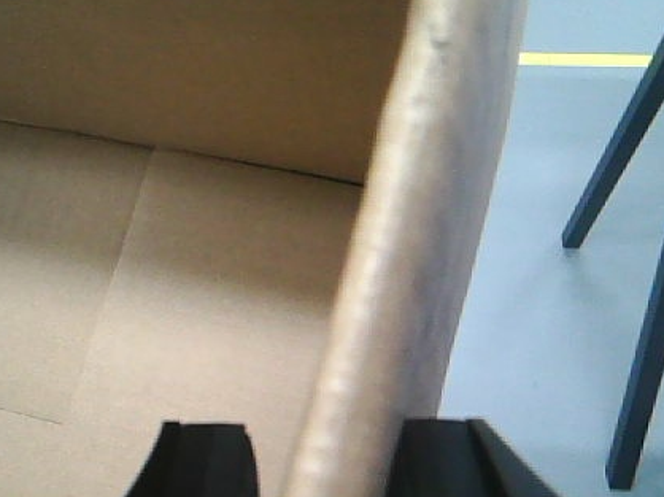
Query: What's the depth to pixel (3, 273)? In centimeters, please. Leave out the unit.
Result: 34.7
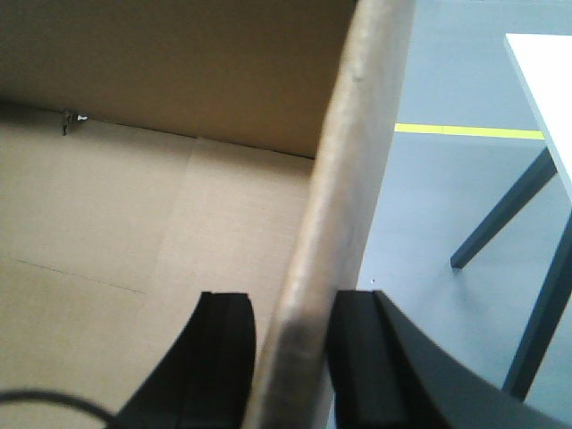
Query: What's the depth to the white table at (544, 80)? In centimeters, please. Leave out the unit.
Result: 78.1
